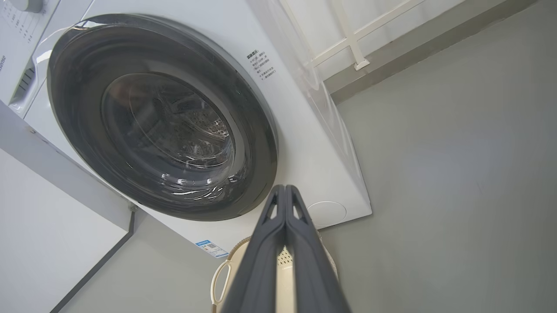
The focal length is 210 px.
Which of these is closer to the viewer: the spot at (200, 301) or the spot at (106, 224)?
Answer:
spot at (200, 301)
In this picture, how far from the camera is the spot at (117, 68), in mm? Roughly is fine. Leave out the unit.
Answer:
351
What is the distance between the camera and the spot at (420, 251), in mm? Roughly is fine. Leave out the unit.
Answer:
423
